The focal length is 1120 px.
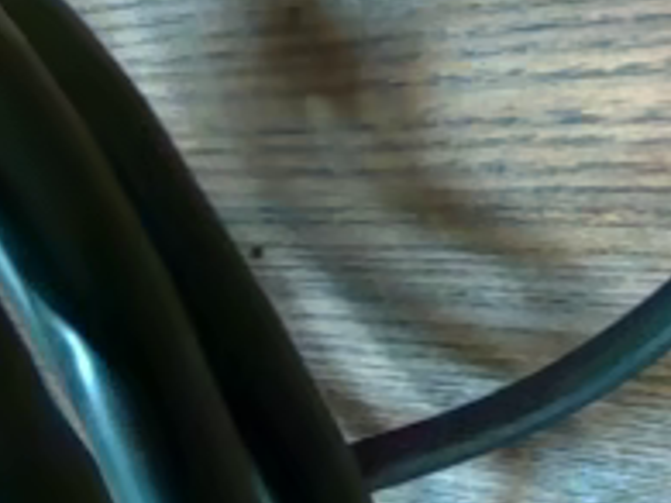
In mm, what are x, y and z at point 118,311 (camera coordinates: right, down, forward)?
(-14, 4, 72)

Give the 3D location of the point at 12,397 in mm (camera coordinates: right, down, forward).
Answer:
(-19, 8, 65)

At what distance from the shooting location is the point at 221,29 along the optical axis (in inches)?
5.89

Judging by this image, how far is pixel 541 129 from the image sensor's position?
12.9cm

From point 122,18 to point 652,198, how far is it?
79mm

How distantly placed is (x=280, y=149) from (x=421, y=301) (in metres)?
0.028

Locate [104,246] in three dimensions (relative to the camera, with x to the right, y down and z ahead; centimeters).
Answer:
(-1.5, 0.0, 7.3)

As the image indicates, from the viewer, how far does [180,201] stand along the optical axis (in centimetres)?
8.0

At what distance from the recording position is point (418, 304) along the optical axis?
0.147 meters

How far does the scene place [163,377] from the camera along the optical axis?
0.238ft

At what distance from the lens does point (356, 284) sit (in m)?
0.151

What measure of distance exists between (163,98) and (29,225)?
89mm

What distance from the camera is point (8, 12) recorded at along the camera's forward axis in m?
0.083

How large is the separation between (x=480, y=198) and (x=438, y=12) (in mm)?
23

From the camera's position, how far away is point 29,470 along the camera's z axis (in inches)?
2.50

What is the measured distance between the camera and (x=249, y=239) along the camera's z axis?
15.9 cm

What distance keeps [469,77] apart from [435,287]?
28 millimetres

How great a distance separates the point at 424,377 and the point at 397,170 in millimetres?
29
